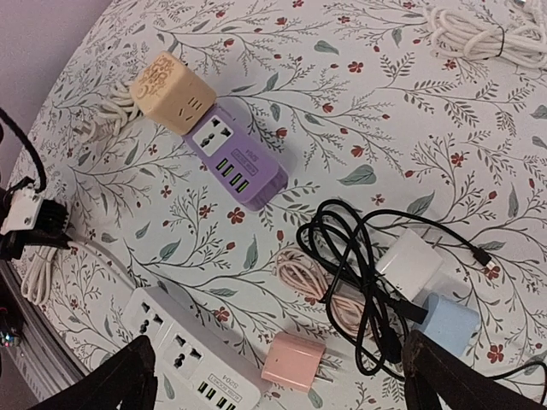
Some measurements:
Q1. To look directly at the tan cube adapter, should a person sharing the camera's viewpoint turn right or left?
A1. left

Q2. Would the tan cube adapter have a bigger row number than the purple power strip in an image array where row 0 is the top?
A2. no

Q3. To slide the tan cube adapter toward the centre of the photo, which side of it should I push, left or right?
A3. left

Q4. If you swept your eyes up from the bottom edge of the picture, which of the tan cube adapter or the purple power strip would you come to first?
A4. the purple power strip

